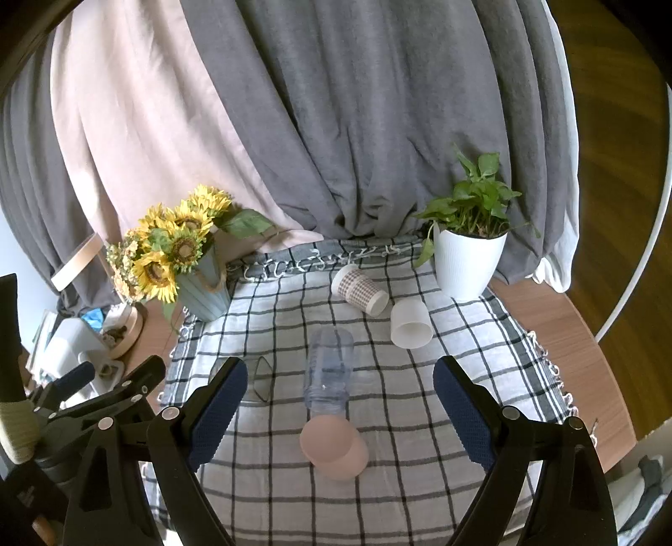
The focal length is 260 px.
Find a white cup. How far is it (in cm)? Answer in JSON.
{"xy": [410, 323], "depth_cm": 37.8}
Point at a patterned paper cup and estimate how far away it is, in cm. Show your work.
Location: (359, 289)
Endpoints: (336, 274), (386, 304)
Size in the image = √((386 - 336)² + (304 - 274)²) = 58 px
Real size ≈ 10.9 cm
Depth = focal length × real size / size in the image = 260 × 10.9 / 58 = 48.9 cm
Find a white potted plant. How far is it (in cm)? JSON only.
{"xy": [468, 251], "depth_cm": 38.4}
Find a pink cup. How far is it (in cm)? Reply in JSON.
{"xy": [333, 447], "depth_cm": 22.2}
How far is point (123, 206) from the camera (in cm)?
43.5
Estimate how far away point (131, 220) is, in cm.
46.6
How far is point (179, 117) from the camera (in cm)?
35.0
